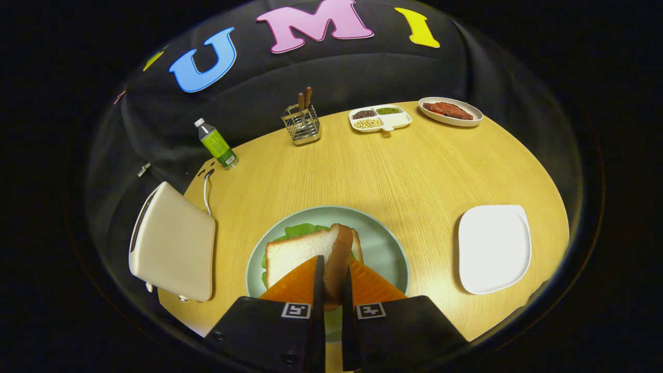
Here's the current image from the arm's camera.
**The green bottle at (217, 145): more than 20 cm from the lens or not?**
Yes.

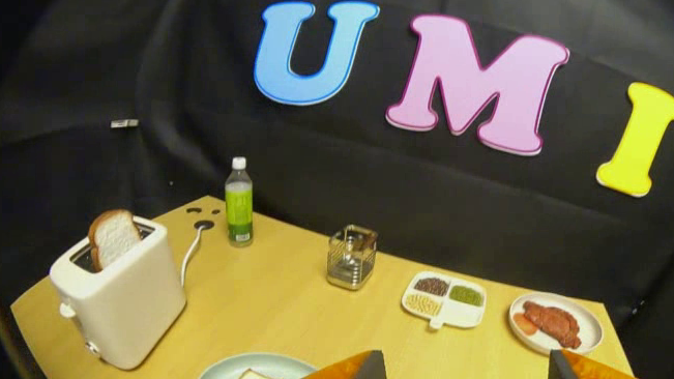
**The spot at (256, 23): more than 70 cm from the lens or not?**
Yes.

